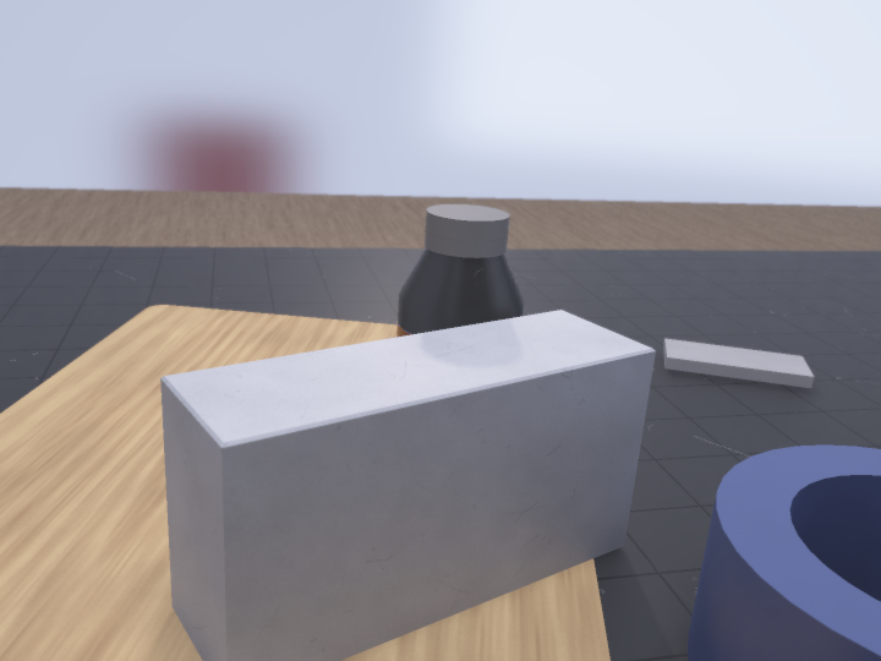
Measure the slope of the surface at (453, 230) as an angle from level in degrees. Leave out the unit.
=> 90
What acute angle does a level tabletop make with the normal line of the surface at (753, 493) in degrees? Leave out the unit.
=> 90
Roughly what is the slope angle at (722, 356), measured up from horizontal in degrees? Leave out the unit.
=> 0
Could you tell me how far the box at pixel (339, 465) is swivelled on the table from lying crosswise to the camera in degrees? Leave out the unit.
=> 35
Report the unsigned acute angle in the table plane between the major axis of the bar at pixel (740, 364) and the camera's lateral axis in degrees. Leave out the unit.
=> 12
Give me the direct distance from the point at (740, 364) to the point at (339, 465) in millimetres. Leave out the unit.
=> 311
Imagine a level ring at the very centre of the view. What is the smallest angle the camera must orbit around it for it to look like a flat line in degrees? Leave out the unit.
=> 19
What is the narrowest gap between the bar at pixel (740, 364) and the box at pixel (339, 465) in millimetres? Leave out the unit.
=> 165
